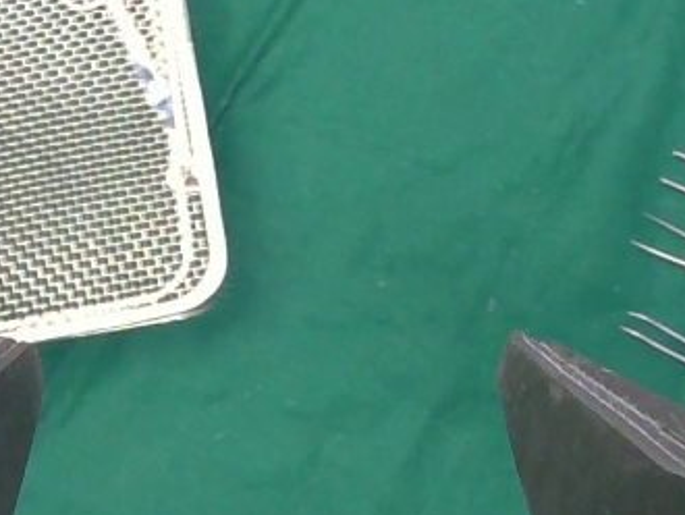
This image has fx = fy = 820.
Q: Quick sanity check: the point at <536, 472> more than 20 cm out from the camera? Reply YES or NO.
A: NO
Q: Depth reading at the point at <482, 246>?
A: 45 cm
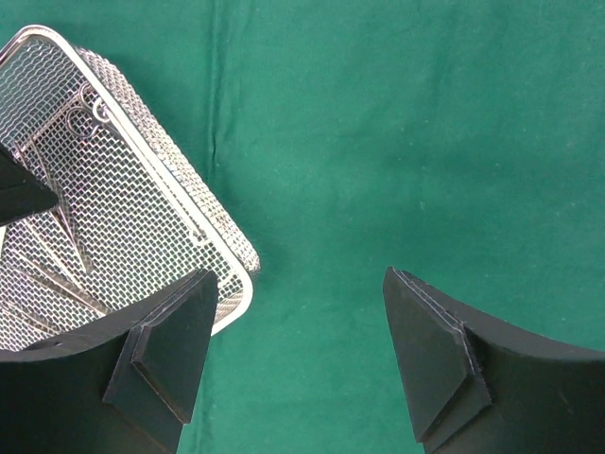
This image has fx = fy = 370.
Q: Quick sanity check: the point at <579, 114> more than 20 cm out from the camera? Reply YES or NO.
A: YES
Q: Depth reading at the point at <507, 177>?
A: 29 cm
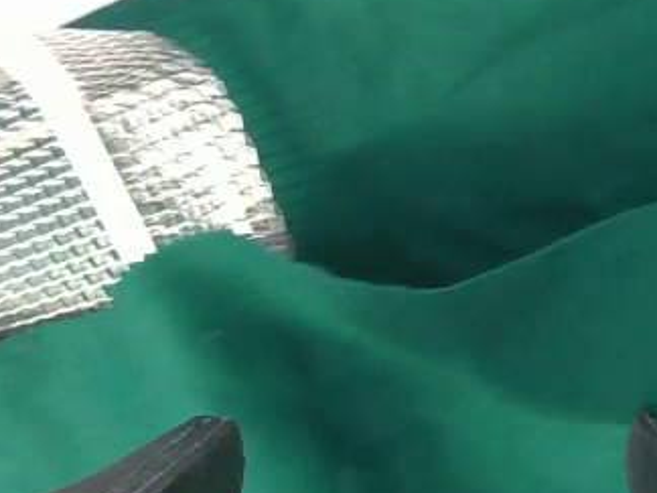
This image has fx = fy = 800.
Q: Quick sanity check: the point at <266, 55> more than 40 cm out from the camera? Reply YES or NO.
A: NO
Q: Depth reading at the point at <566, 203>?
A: 20 cm
